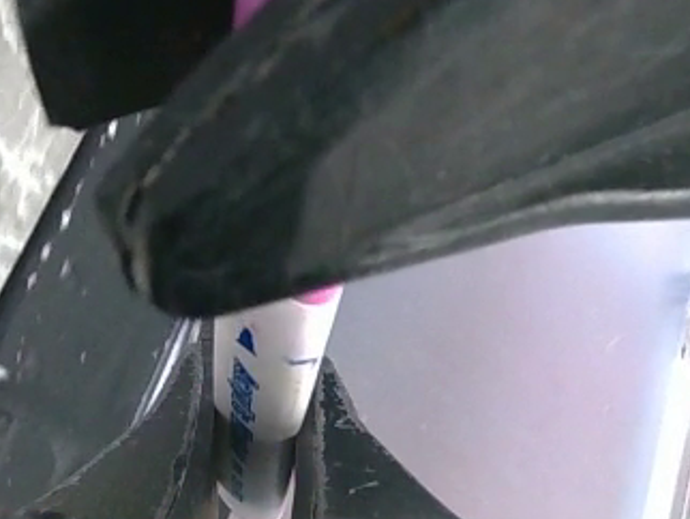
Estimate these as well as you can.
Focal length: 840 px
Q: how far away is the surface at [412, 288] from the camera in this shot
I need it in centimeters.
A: roughly 42.0 cm
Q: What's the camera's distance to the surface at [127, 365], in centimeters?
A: roughly 30.1 cm
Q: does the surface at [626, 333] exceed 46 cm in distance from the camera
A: yes
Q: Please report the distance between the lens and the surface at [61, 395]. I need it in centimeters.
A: roughly 28.2 cm
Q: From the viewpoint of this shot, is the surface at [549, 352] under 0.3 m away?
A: no
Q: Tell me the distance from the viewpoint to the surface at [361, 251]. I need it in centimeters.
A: roughly 4.6 cm
